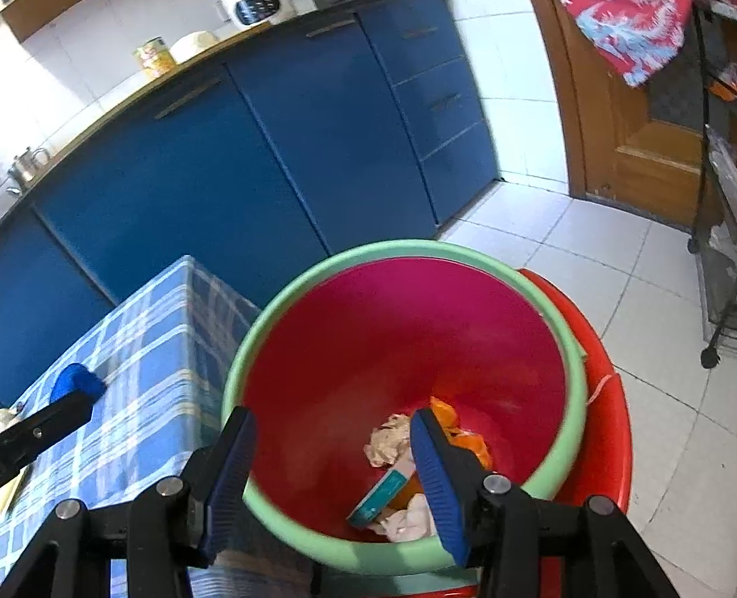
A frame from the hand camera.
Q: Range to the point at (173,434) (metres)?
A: ~0.213 m
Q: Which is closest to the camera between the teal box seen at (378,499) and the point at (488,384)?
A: the teal box seen at (378,499)
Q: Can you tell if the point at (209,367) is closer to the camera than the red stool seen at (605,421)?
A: no
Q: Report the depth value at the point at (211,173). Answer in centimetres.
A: ~66.5 cm
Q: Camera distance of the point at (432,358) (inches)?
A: ~14.9 in
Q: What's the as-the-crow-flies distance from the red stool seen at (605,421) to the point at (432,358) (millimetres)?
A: ~210 mm
